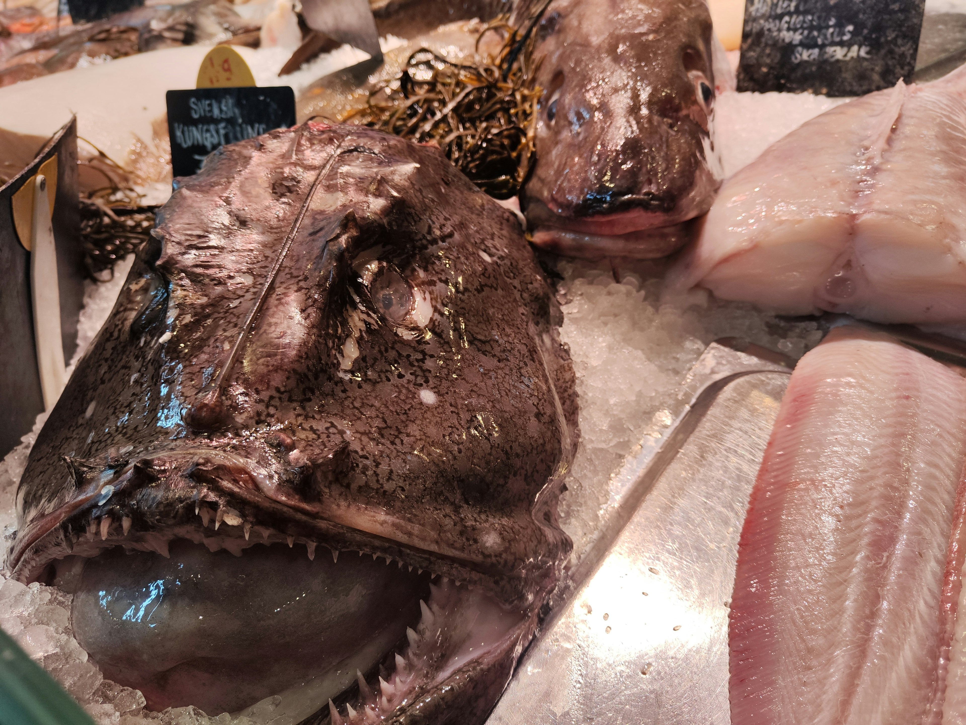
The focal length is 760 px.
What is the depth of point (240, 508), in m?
0.287
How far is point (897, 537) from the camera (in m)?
0.380
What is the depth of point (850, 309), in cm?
53.3
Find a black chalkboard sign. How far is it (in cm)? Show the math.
Pixel: (222, 120)
Edge pixels: (170, 136), (295, 97)
Span in pixels = sqrt((295 - 170)^2 + (136 - 97)^2) = 131 px
Actual span ≈ 10.0 cm
Distance from the camera = focal length * actual span / span in pixels = 760 * 10.0 / 131 = 58.0 cm
